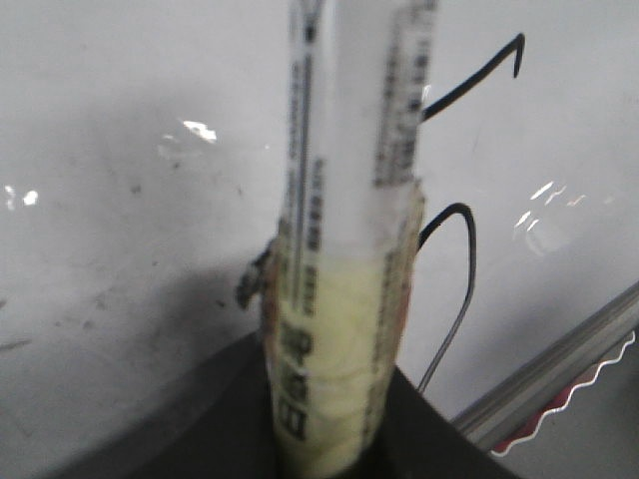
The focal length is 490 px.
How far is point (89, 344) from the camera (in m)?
0.095
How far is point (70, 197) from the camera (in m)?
0.089
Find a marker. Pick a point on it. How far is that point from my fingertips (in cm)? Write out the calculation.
Where the fingertips would meet: at (318, 359), depth ~ 11.6 cm
Marker: at (344, 250), depth ~ 5.8 cm
Ahead = object depth - fingertip depth = 5.8 - 11.6 = -5.8 cm
Right of the fingertips ~ 0.3 cm
Down from the fingertips ~ -2.9 cm
Total distance = sqrt(ahead**2 + right**2 + down**2) = sqrt((-5.8)**2 + 0.3**2 + (-2.9)**2) = 6.5 cm
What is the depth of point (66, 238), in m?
0.089
